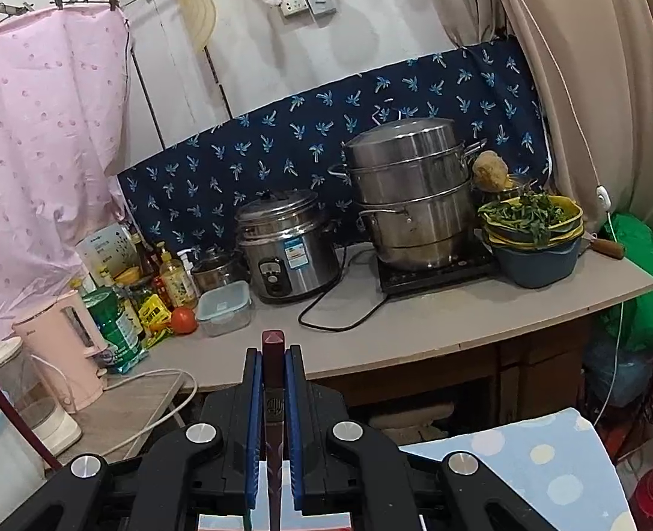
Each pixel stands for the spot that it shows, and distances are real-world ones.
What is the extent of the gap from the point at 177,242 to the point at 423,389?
98.7 centimetres

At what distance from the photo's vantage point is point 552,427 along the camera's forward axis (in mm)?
426

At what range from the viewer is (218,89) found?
115.9 cm

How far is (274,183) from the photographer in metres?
1.17

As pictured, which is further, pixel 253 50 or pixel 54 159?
pixel 253 50

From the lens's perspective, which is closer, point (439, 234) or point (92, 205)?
point (439, 234)

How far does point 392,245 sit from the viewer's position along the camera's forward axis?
2.809ft

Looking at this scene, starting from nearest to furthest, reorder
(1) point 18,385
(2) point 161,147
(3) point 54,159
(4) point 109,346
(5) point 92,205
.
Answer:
(1) point 18,385 → (4) point 109,346 → (3) point 54,159 → (5) point 92,205 → (2) point 161,147

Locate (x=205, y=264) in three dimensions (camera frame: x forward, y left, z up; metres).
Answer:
(1.161, 0.388, 0.002)

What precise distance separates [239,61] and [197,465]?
1318 millimetres

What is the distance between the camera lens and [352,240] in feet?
4.14

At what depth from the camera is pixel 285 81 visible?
114.3cm

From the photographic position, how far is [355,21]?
3.457 ft

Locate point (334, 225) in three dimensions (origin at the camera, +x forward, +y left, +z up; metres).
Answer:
(1.233, -0.029, 0.133)

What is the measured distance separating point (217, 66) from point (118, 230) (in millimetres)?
692

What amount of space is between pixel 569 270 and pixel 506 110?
518 millimetres

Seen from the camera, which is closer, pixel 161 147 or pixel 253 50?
pixel 253 50

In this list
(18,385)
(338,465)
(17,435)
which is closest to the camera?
(338,465)

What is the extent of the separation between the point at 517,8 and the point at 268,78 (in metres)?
0.85

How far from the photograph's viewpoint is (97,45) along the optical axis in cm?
95.2

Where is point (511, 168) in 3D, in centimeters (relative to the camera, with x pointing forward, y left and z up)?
(98.9, -55.9, 28.3)

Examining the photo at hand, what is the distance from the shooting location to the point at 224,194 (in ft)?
3.93

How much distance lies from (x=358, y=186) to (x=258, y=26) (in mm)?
727
